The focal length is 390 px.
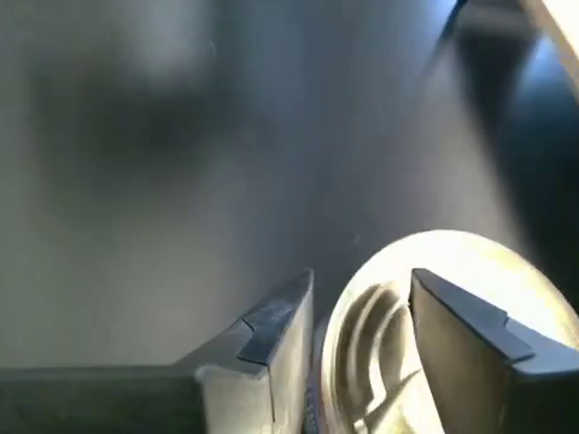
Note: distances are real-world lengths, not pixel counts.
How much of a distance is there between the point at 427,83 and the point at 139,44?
0.151 meters

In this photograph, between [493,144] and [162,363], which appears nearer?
[162,363]

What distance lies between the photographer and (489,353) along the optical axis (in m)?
0.061

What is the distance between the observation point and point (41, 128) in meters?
0.160

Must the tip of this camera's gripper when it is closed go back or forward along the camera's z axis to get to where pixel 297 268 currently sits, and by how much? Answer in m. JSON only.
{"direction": "forward", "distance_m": 0.044}

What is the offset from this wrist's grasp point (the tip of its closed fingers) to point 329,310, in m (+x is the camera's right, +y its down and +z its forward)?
(-0.007, 0.016, 0.038)

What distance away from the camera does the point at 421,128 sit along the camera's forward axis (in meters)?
0.199

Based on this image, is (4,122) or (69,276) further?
(4,122)

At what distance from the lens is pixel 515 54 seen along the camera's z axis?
0.819 feet

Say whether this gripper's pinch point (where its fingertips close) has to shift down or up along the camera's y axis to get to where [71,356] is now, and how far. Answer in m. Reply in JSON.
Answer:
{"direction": "down", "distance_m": 0.023}

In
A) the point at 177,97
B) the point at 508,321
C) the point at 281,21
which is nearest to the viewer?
the point at 508,321

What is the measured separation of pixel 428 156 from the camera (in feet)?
0.627

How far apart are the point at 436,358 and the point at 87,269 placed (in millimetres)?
115

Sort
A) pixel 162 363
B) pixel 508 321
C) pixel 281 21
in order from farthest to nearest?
pixel 281 21 > pixel 162 363 > pixel 508 321

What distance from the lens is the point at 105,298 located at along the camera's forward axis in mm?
135

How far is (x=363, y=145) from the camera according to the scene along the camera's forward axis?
186mm

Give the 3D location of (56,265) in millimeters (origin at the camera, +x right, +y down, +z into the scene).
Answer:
(-76, 16, 137)

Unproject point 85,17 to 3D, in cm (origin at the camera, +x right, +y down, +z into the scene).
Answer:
(-9.4, -9.2, 19.1)

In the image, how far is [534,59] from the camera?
0.252m

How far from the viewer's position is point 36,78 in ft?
0.558

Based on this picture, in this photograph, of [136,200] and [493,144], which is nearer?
[136,200]

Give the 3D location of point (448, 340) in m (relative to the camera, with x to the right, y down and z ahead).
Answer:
(0.032, 0.025, 0.076)

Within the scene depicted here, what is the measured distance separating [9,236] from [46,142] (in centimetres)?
3.9

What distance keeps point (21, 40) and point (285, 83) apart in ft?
0.371

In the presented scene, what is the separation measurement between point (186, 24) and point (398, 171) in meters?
0.129

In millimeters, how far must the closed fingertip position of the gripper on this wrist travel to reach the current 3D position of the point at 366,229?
60

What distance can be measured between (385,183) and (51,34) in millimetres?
162
